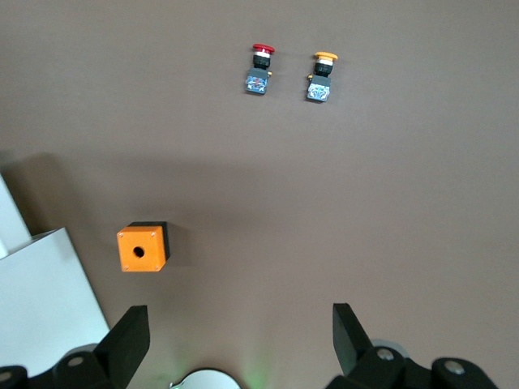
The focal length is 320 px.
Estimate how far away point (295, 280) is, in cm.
64.4
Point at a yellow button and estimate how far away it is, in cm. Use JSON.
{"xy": [322, 77], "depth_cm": 52.8}
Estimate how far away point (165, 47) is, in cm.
55.0
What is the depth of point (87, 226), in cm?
63.3
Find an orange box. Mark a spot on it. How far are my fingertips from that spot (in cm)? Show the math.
Where the fingertips would meet: at (240, 310), depth ~ 16.4 cm
Orange box: at (143, 247), depth ~ 57.0 cm
Ahead = object depth - fingertip depth = 57.0 - 16.4 = 40.6 cm
Right of the fingertips ~ -20.3 cm
Down from the fingertips ~ 3.5 cm
Distance = sqrt(ahead**2 + right**2 + down**2) = sqrt(40.6**2 + (-20.3)**2 + 3.5**2) = 45.5 cm
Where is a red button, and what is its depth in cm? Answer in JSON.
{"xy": [259, 70], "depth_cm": 52.7}
